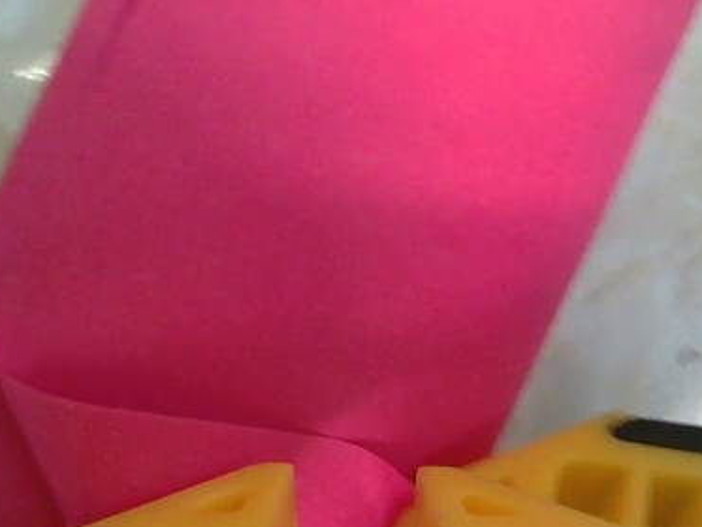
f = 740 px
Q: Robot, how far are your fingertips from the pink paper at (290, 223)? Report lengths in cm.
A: 4 cm
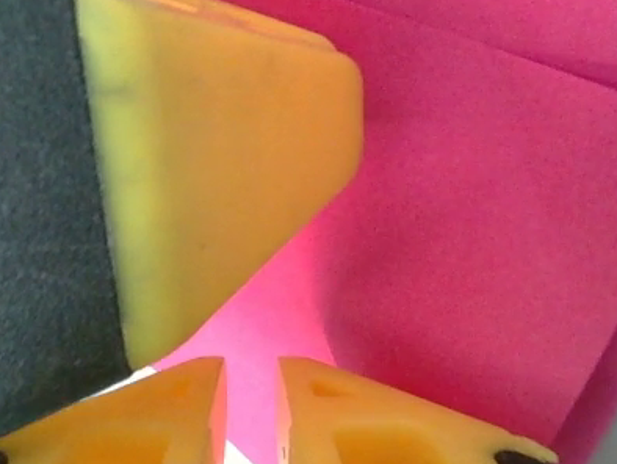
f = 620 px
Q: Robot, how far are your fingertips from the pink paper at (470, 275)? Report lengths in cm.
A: 4 cm
